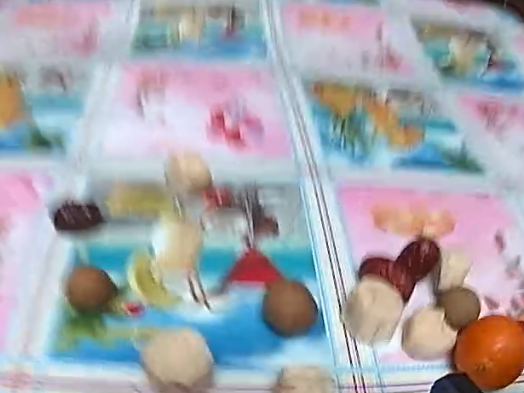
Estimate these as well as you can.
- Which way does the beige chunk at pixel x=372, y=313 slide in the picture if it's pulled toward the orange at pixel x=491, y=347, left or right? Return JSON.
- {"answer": "right"}
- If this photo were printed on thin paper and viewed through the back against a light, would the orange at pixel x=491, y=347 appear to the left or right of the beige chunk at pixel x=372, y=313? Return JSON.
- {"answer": "left"}
